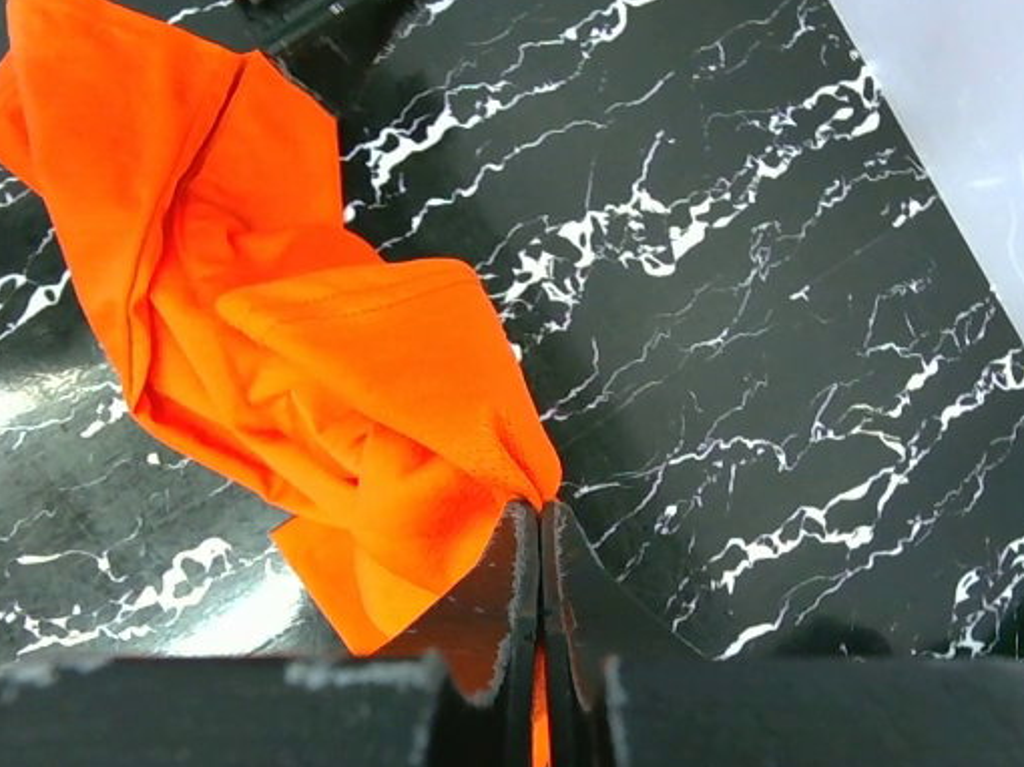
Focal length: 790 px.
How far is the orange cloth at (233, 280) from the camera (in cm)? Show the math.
Actual size ≈ 15.2 cm
Edge pixels: (123, 383), (338, 183)
Size in pixels = √((338 - 123)² + (383 - 183)²) = 294 px
Distance = focal length · actual size / size in pixels = 790 · 15.2 / 294 = 40.8 cm
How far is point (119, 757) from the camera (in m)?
0.031
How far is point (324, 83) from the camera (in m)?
0.347
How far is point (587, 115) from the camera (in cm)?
47.3
